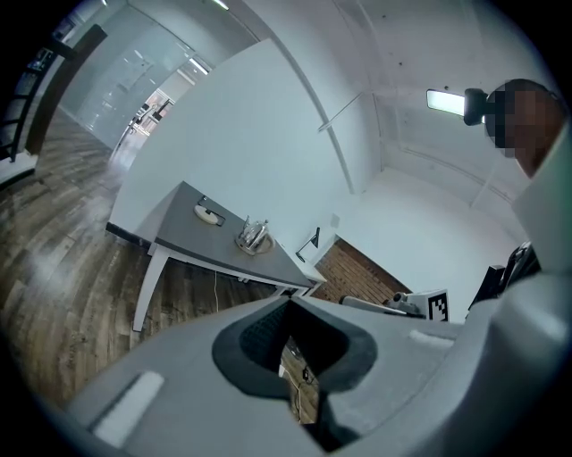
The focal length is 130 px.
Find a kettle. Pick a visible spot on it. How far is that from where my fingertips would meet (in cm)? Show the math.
Where the fingertips would meet: pixel (297, 291), depth ≈ 11.0 cm
Kettle: pixel (255, 240), depth ≈ 77.6 cm
Ahead = object depth − fingertip depth = 77.6 − 11.0 = 66.6 cm
Right of the fingertips ≈ -20.3 cm
Down from the fingertips ≈ 1.1 cm
Straight-line distance = √(ahead² + right² + down²) = √(66.6² + (-20.3)² + 1.1²) = 69.6 cm
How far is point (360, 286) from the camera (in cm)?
174.2
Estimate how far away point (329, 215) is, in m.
2.077
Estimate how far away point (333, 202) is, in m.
1.979
